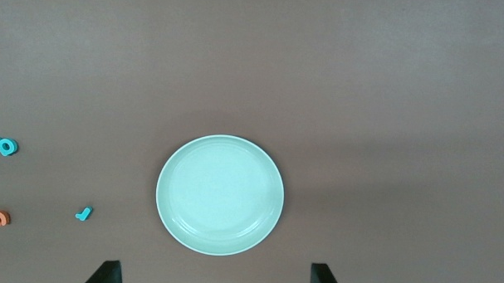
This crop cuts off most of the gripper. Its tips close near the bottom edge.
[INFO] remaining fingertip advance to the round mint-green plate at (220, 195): 0.352 meters
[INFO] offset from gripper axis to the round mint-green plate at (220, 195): 0.018 meters left, 0.049 meters down
